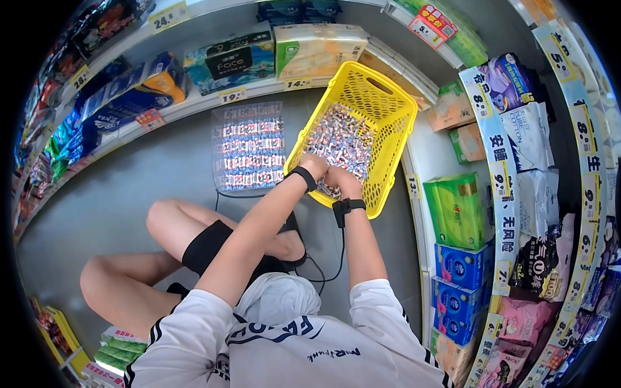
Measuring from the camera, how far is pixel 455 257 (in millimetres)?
601

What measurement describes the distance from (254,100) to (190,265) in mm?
630

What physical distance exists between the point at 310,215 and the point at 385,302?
536mm

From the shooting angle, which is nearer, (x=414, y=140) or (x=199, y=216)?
(x=199, y=216)

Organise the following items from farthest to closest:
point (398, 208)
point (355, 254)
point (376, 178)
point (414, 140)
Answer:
1. point (398, 208)
2. point (414, 140)
3. point (376, 178)
4. point (355, 254)

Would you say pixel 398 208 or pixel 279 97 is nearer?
pixel 279 97

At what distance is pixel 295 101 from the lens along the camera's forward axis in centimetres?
78.8

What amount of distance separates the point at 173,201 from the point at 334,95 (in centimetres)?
70.2

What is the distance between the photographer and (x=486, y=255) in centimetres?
50.0

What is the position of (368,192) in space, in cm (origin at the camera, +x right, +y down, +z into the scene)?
(19.4, -0.5, 66.7)

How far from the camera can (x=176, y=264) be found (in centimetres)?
48.8

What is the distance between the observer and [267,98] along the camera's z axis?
73.4 cm

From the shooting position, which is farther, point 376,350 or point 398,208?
point 398,208

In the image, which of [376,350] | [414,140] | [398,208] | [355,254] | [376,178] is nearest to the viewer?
[376,350]

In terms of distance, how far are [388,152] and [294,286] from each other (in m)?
0.527

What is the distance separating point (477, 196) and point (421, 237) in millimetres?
295

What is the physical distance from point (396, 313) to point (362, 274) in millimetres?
113

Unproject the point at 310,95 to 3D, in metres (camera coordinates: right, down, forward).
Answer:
(-0.006, -0.410, 0.779)

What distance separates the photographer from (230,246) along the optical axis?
0.921ft

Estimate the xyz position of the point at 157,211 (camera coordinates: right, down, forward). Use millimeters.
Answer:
(-421, 43, 442)

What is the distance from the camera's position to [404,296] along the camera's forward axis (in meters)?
0.877

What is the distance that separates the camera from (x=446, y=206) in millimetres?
625

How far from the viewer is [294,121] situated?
2.720 feet
